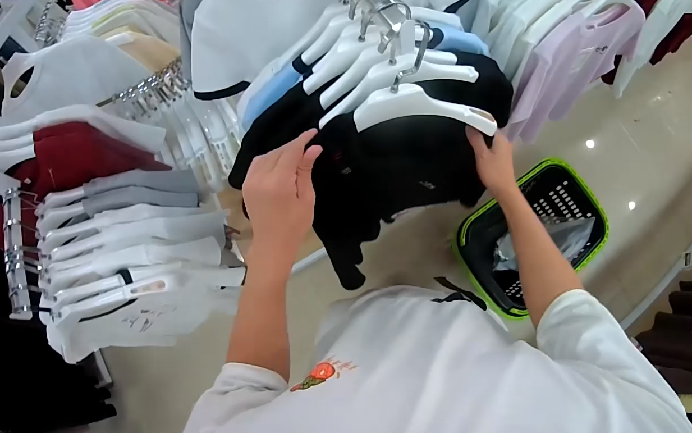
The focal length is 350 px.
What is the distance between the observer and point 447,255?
136.1 cm

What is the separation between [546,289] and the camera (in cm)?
39.6

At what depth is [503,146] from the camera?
49.3 centimetres

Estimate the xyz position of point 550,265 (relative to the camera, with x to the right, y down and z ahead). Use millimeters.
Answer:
(272, 70, 402)

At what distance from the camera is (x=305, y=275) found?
1.342m

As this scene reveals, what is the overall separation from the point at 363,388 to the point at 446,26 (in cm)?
49.5

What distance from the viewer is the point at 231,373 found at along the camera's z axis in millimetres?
376

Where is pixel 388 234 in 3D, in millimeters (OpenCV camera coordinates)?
(181, 76, 1458)

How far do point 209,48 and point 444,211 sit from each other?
4.134ft

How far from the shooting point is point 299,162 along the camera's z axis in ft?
1.163

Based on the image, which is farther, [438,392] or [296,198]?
[296,198]

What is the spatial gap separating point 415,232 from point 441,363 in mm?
1179

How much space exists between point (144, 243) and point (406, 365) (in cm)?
43.4

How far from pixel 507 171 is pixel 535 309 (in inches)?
8.45

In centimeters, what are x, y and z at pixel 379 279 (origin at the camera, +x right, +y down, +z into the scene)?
(12.8, 25.1, 135.2)

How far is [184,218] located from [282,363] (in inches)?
12.14

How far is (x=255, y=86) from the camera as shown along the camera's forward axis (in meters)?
0.485

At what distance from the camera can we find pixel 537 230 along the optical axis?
43.2cm

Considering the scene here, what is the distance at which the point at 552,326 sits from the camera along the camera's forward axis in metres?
0.367
